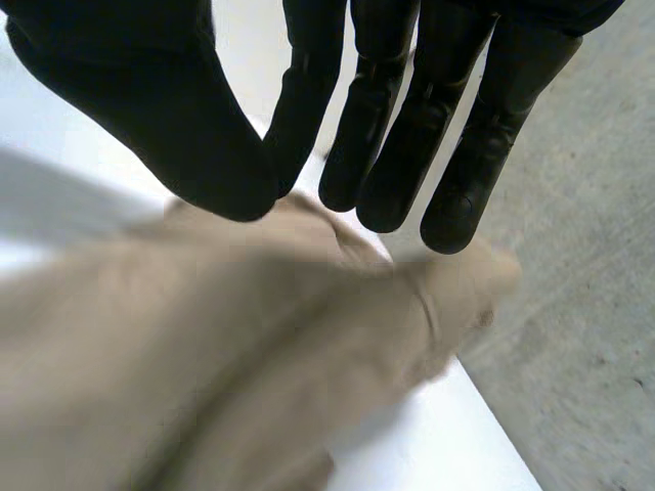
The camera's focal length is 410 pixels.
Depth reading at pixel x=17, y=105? I'd estimate 418 mm.
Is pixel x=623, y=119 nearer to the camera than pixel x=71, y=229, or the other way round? That's pixel x=71, y=229.
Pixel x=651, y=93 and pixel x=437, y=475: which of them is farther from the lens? That's pixel x=651, y=93.
